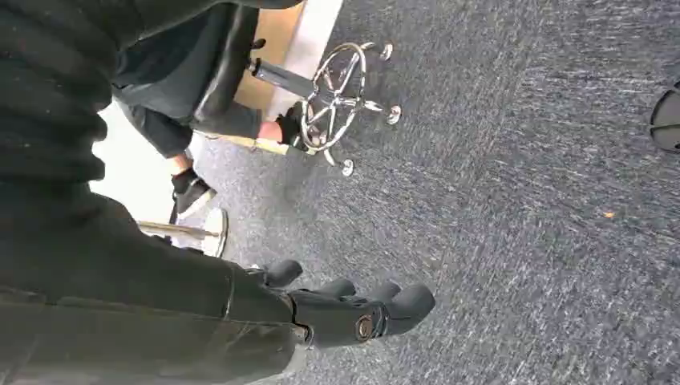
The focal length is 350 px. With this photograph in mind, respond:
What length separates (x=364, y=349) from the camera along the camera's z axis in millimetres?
833

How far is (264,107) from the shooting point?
4.368ft

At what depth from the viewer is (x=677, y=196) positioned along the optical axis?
0.44 meters
